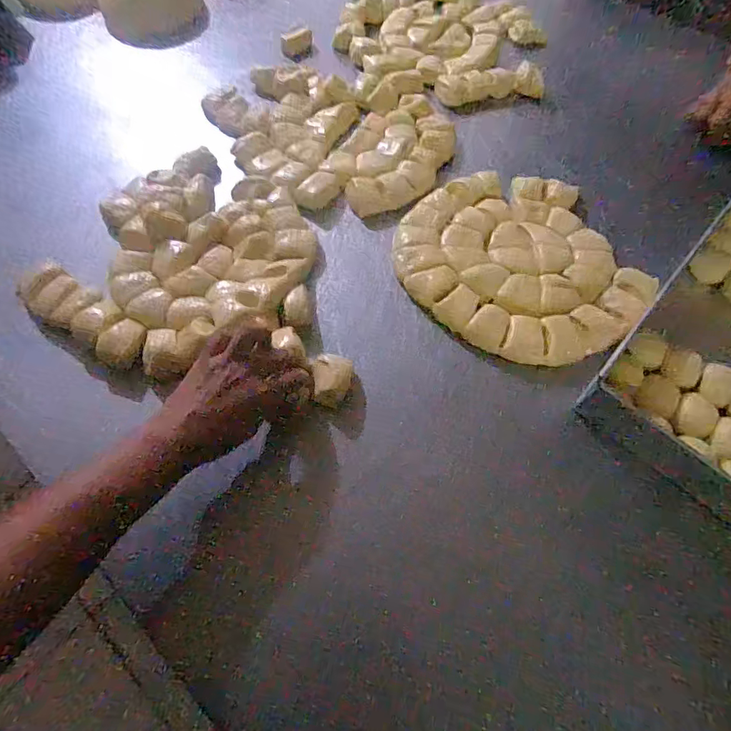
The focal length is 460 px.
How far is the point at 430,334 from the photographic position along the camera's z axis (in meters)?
0.49

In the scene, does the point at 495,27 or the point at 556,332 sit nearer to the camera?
the point at 556,332

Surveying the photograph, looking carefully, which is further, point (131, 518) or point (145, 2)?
point (145, 2)

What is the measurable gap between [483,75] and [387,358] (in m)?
0.51

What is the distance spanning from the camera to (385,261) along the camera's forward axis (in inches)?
21.21

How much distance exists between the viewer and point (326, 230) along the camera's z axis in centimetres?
55.8

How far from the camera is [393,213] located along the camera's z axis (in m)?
0.57

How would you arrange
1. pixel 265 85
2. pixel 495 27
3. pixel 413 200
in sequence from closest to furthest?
pixel 413 200 < pixel 265 85 < pixel 495 27

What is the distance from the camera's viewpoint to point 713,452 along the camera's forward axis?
417mm

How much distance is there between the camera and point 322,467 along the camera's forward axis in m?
0.42

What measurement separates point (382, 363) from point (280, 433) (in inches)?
5.10

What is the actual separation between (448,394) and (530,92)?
0.52m

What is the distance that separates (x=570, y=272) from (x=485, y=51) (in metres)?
0.45

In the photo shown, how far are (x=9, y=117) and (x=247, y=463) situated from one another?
2.124 ft

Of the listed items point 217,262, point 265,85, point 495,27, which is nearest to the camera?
point 217,262

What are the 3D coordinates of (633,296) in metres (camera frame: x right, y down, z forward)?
(0.290, -0.075, 0.496)

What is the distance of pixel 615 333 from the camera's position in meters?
0.47

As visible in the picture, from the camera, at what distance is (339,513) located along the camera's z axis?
416mm

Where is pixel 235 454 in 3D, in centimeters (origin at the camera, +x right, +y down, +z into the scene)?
(-10.9, 7.5, 38.4)

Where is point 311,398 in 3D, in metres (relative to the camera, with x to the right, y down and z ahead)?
(-0.051, 0.031, 0.433)

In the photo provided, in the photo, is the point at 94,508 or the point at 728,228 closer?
the point at 94,508

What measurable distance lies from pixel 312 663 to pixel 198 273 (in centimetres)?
38.8

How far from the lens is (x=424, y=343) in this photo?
48.8 cm
